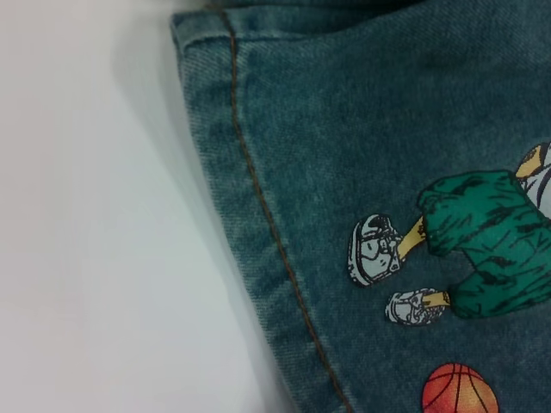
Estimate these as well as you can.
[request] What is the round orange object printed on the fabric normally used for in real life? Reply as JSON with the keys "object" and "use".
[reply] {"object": "basketball", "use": "playing basketball"}
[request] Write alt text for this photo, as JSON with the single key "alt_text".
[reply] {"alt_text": "Close-up of blue denim fabric with a stitched edge, printed with a cartoon figure in green shorts and white sneakers and a ball, against a white surface."}
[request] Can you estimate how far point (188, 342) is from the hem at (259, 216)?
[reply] About 4.4 cm, straight-line.
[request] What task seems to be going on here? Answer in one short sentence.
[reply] A piece of clothing seems to be being handled, perhaps to fold it or spread it out.
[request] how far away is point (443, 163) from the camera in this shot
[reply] About 17.7 cm.
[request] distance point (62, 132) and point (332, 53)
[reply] Close to 8.1 cm.
